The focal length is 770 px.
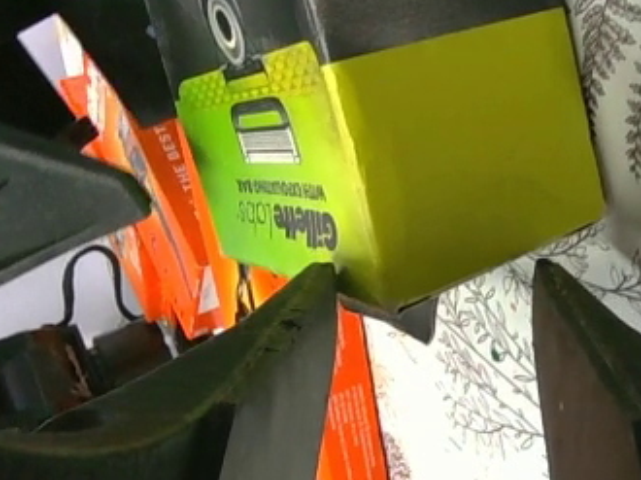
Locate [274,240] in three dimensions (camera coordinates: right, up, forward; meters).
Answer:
(-0.010, 0.000, 0.178)

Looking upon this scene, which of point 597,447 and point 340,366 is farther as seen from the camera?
point 340,366

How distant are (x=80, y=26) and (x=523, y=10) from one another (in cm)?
18.9

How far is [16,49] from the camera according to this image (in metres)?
0.277

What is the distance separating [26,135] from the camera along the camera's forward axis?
196 millimetres

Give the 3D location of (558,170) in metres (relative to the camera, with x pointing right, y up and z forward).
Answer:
(0.046, 0.013, 0.141)

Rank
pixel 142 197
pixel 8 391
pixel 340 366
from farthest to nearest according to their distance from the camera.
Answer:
pixel 8 391 → pixel 340 366 → pixel 142 197

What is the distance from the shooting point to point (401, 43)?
128 mm

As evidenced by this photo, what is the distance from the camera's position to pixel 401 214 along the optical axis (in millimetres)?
130

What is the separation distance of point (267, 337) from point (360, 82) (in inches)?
1.81

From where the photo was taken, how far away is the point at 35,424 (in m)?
0.530

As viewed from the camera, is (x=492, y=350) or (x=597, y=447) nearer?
(x=597, y=447)

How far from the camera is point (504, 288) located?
196 millimetres

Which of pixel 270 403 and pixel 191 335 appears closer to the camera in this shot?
pixel 270 403

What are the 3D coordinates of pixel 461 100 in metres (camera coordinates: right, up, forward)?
(0.025, 0.025, 0.131)

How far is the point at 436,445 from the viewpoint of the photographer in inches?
10.51

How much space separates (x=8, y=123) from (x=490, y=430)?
189 mm

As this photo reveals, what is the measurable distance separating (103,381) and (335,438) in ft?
1.046

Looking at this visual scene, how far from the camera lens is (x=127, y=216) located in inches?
7.67

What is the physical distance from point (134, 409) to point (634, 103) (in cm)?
10.2

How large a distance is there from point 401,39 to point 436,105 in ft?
0.042

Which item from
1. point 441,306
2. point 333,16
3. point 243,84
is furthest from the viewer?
point 441,306

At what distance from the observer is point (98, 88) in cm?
48.1
